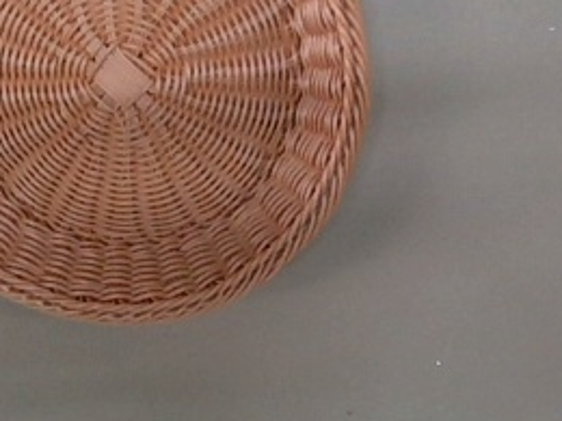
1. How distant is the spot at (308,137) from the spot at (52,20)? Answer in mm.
Straight line: 167 mm.
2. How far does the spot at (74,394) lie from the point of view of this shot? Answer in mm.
596 mm from the camera.
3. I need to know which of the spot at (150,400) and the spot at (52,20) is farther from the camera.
The spot at (150,400) is the farther one.
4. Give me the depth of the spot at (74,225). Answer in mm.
Around 537 mm.
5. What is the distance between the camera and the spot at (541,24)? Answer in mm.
Close to 514 mm.
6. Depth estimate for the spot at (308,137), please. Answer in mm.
Approximately 507 mm.
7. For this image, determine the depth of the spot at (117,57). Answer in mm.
About 500 mm.
